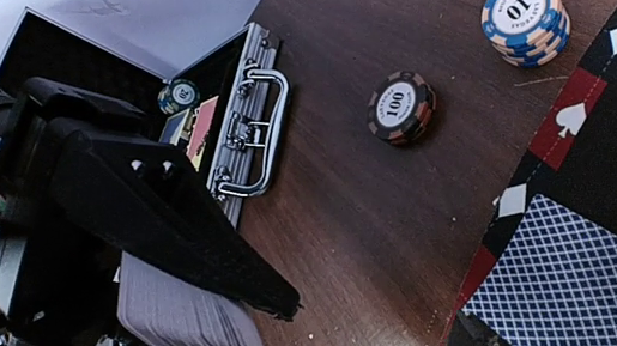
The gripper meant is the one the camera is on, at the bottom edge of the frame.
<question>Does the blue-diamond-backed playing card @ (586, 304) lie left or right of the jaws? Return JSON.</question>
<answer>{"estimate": "right"}</answer>
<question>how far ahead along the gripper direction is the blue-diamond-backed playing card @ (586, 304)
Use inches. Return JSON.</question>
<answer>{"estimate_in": 0.5}</answer>
